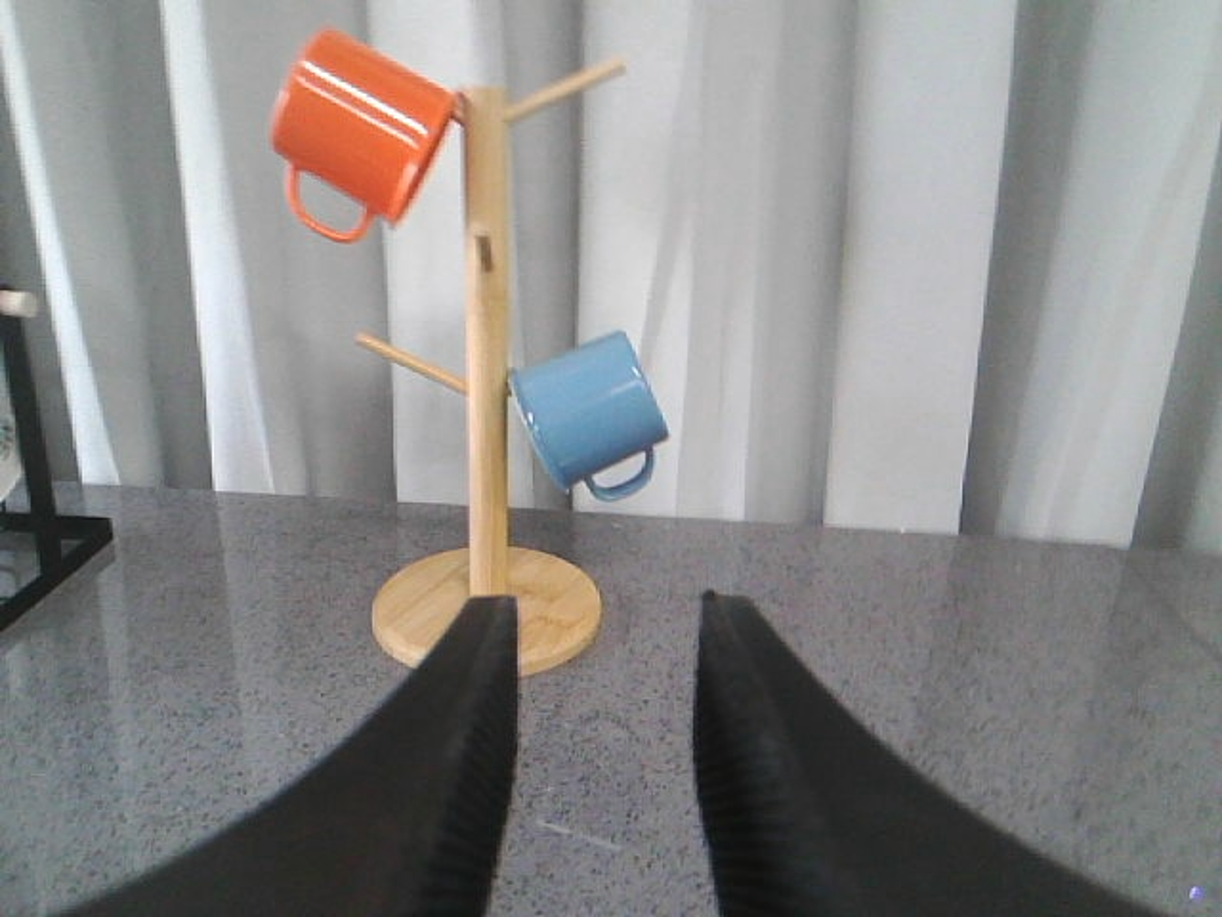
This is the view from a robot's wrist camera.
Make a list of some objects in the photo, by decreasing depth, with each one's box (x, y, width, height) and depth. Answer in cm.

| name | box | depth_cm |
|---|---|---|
| white curtain | [0, 0, 1222, 550] | 61.0 |
| black dish rack | [0, 315, 113, 315] | 60.1 |
| wooden mug tree | [357, 59, 267, 615] | 55.1 |
| blue mug | [510, 331, 158, 170] | 48.5 |
| orange mug | [271, 29, 185, 214] | 42.0 |

